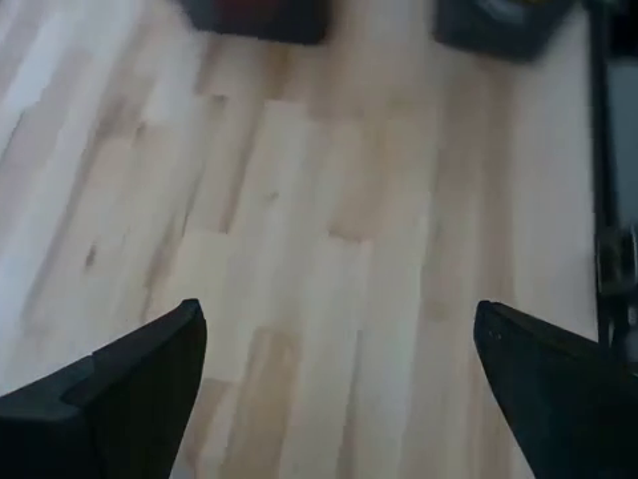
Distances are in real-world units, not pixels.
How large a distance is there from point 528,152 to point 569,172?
0.132 ft

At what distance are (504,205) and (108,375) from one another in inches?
15.29

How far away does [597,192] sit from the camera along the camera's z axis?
393 millimetres

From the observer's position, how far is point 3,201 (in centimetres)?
43.1

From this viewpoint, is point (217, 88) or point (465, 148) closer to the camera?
point (465, 148)

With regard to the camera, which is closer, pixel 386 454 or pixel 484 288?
pixel 386 454

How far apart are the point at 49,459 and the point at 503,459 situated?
0.347 meters

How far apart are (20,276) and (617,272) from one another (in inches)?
20.41

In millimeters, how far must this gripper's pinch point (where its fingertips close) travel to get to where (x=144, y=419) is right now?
53

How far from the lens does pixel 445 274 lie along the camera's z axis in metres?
0.374

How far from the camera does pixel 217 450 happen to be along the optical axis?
1.097 ft

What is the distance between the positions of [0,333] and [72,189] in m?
0.152

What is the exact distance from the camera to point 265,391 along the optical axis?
34.8cm

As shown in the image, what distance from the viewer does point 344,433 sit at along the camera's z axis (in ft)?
1.094

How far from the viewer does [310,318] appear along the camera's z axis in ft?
1.208

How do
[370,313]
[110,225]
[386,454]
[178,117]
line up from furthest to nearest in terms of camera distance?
[178,117], [110,225], [370,313], [386,454]

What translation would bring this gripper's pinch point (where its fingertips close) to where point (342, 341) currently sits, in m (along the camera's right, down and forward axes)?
(0.013, 0.065, 0.250)

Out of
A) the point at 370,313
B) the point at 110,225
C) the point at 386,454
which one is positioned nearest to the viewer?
the point at 386,454

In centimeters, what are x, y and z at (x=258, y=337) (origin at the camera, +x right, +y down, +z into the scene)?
(-5.2, 8.3, 36.5)

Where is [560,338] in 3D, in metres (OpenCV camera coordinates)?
(0.047, 0.019, 0.084)

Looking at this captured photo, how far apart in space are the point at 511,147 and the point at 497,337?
1.202ft

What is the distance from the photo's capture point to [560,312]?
35.6cm

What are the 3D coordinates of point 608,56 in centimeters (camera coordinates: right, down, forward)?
(29.6, -18.7, 44.9)

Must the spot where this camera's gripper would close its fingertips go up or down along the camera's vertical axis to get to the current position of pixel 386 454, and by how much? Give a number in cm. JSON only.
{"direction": "down", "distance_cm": 14.3}

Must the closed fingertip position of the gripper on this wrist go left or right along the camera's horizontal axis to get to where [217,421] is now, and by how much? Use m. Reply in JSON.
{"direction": "left", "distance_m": 0.089}

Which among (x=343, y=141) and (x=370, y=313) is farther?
(x=343, y=141)

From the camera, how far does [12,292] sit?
39.4 centimetres
